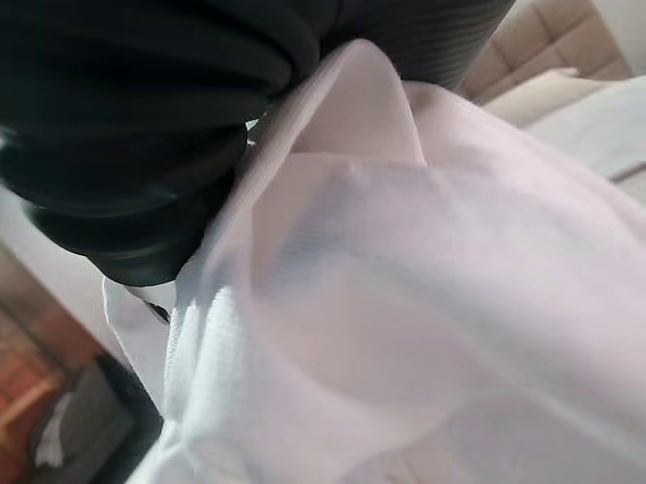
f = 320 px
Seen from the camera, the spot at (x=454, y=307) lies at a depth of 77 mm.
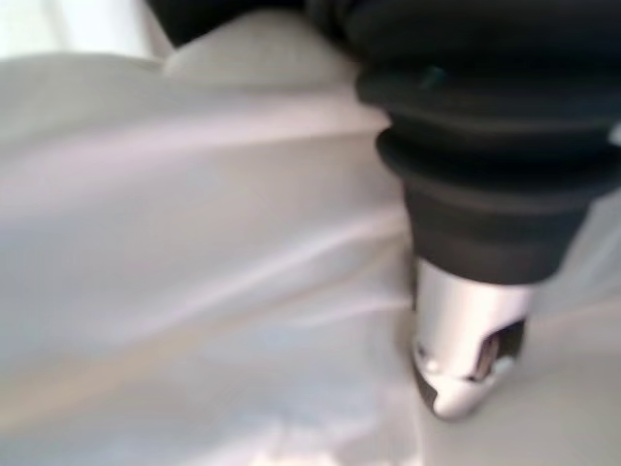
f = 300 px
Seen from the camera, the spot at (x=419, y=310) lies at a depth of 95 mm.
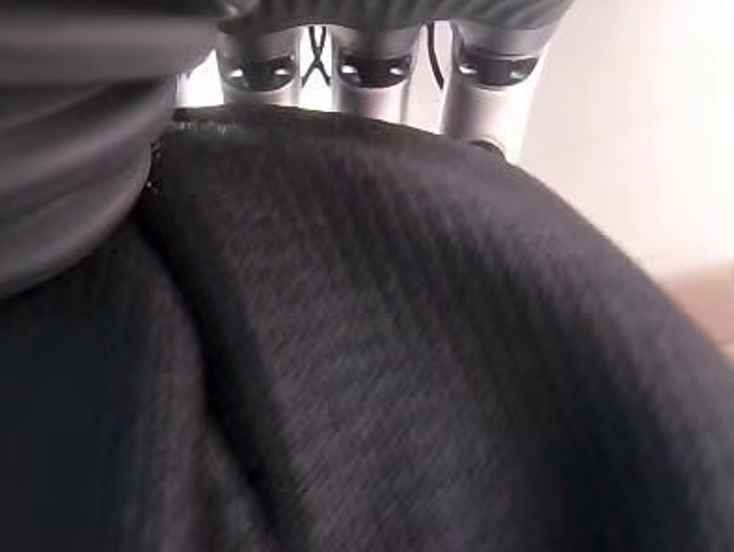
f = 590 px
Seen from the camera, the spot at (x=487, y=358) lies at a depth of 75 mm.
